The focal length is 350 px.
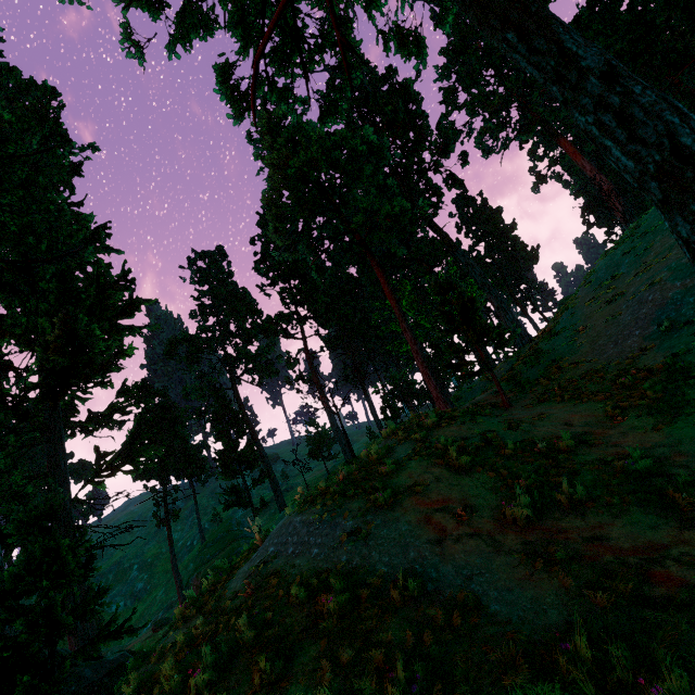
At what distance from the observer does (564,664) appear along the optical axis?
3.31 m

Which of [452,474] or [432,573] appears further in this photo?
[452,474]

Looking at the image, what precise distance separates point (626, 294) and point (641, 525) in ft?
45.4

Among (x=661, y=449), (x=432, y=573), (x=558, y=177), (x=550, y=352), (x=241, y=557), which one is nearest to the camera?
(x=432, y=573)

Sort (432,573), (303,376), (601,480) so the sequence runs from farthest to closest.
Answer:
(303,376) → (601,480) → (432,573)

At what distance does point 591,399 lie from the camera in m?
11.2

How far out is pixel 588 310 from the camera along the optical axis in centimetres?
1719

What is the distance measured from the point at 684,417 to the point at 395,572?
7.75m

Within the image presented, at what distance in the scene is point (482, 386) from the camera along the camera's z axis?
2297cm

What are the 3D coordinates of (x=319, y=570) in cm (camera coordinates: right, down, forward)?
(-52, 419, 652)

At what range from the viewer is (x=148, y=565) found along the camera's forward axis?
59.5 m

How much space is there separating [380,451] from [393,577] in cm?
545

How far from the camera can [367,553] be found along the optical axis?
6348 millimetres

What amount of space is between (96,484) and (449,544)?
3623cm

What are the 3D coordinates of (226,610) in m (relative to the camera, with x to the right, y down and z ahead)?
(-2.44, 5.31, 7.01)

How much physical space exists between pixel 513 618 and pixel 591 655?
1.00 m

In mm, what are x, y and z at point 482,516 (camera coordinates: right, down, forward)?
(2468, 3083, 6344)

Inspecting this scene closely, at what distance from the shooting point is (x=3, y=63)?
27219mm

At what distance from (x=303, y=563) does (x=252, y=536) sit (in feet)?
52.8

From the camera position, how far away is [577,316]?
58.0 ft

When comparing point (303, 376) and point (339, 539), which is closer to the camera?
point (339, 539)

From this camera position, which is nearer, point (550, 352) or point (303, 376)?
point (550, 352)

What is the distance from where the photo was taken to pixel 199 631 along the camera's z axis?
6785mm
